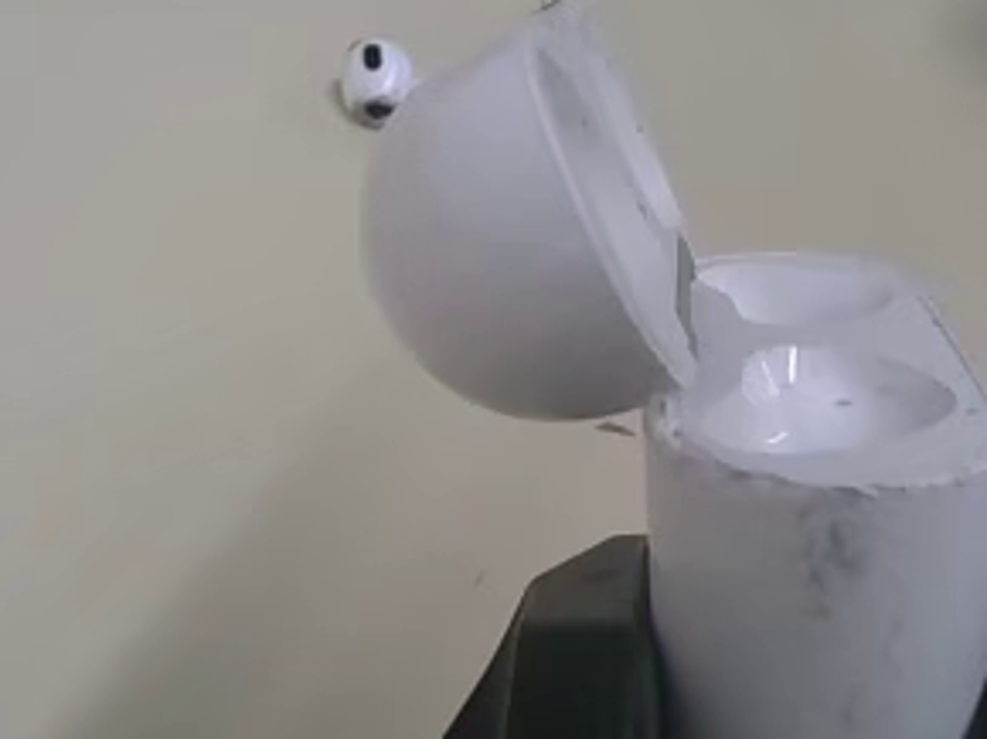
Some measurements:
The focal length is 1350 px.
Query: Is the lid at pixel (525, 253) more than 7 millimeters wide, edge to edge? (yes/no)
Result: Yes
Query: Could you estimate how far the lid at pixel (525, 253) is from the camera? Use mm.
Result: 70 millimeters
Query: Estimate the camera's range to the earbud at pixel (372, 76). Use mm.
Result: 264 millimeters
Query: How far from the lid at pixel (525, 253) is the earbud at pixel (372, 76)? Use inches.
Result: 8.4 inches
